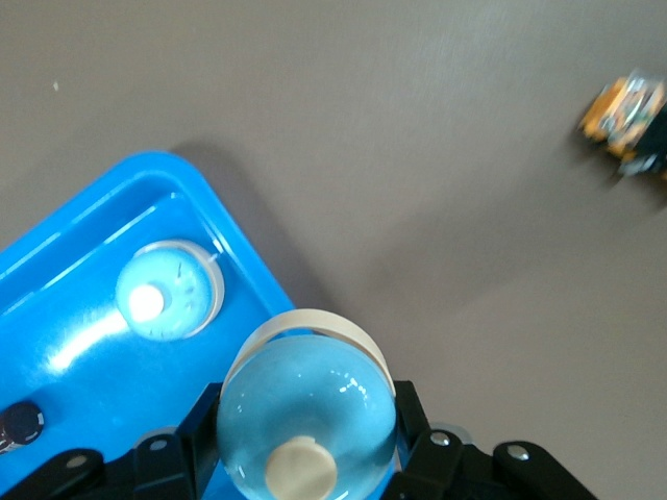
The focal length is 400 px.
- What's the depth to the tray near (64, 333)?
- 28.1 cm
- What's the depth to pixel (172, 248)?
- 24.8 cm
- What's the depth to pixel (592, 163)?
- 24.8 cm
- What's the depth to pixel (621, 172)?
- 24.7 cm
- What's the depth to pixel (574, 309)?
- 26.3 cm
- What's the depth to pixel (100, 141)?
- 26.2 cm
